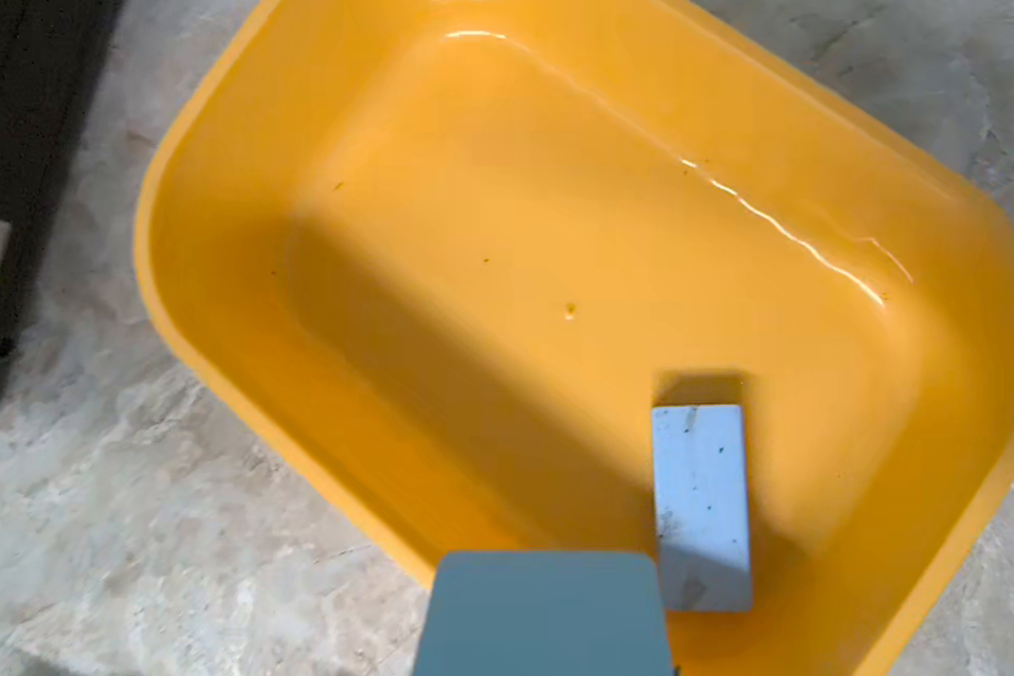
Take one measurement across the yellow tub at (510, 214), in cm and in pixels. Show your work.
True size ≈ 24.4 cm
Opposite edges: (211, 72), (966, 553)
Size in the image = √((966 − 211)² + (553 − 72)²) = 895 px
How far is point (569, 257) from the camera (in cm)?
25.9
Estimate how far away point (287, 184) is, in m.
0.273
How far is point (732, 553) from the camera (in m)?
0.224
